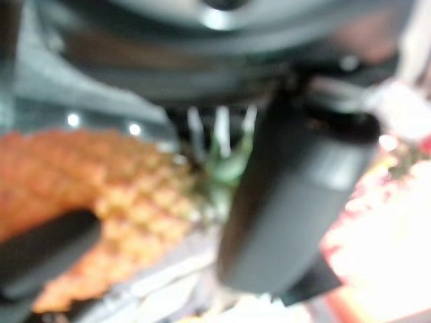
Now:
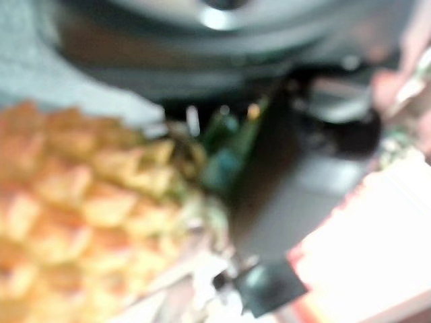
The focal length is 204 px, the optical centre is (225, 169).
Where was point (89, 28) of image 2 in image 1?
on the gripper
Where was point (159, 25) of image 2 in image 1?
on the gripper
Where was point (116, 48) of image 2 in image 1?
on the gripper
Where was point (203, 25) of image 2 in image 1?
on the gripper
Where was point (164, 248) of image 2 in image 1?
moved
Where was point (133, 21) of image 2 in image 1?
on the gripper
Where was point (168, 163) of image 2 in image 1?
moved
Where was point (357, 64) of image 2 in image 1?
on the gripper
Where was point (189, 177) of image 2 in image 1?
moved
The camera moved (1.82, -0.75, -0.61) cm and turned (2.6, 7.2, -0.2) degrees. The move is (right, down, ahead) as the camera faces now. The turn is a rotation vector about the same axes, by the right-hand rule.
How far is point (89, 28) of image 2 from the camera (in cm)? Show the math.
In image 1: it moves with the camera, so can't triangulate
Depth by eye ≈ 3.9 cm
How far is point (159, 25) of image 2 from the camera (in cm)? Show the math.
In image 1: it moves with the camera, so can't triangulate
Depth by eye ≈ 3.8 cm
